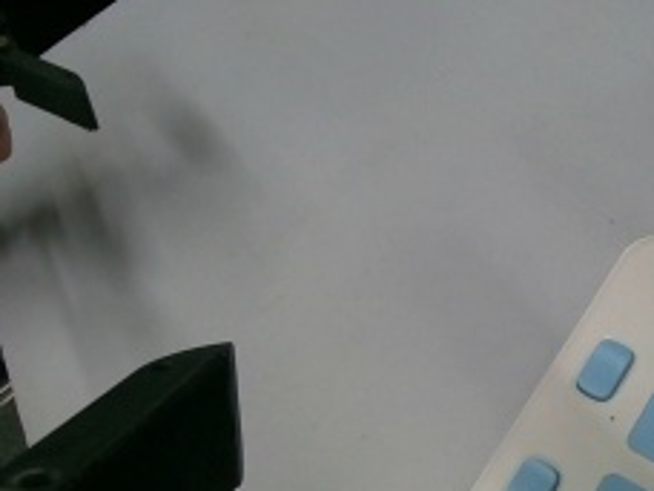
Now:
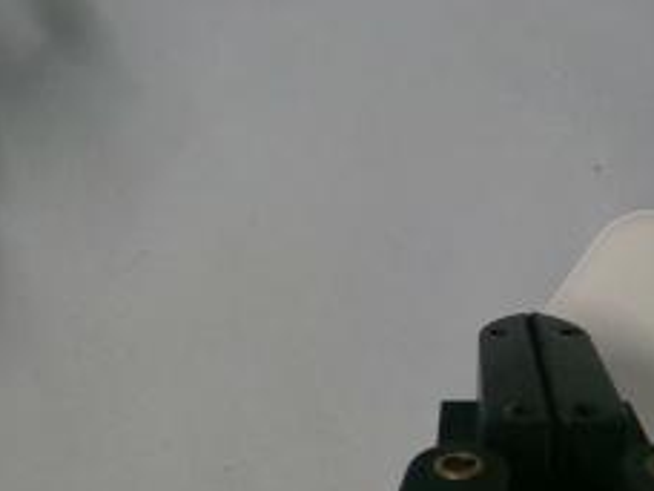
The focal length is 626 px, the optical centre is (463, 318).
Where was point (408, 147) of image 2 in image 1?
[479, 216]
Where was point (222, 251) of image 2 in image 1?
[344, 293]
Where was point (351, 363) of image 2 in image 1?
[452, 358]
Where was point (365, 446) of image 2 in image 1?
[468, 410]
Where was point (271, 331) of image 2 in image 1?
[388, 343]
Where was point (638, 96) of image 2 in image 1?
[634, 176]
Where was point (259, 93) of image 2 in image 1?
[361, 185]
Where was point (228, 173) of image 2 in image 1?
[342, 240]
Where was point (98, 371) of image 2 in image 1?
[251, 384]
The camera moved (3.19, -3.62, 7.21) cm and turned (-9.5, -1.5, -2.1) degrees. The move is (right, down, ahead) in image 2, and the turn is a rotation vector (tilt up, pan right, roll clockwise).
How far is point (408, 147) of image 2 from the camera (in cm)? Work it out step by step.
Same point in image 1: (479, 216)
Lens distortion: small
With the camera's turn undone = (479, 216) rotated by (9.5, 1.5, 2.1) degrees = (502, 106)
Disparity in x = 502 - 408 = 94 px
Pixels from centre = 502 - 463 = 39 px
Depth = (focal length * move right - pixels from centre * move ahead) / disparity = (626 * 3.19 - 39 * 7.21) / 94 = (1996.94 - 281.19) / 94 = 1715.75 / 94 = 18.3 cm
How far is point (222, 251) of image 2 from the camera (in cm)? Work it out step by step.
Same point in image 1: (344, 293)
Lens distortion: small
With the camera's turn undone = (344, 293) rotated by (9.5, 1.5, 2.1) degrees = (362, 184)
Disparity in x = 362 - 222 = 140 px
Pixels from centre = 362 - 463 = -101 px
Depth = (focal length * move right - pixels from centre * move ahead) / disparity = (626 * 3.19 - (-101) * 7.21) / 140 = (1996.94 - (-728.21)) / 140 = 2725.15 / 140 = 19.5 cm
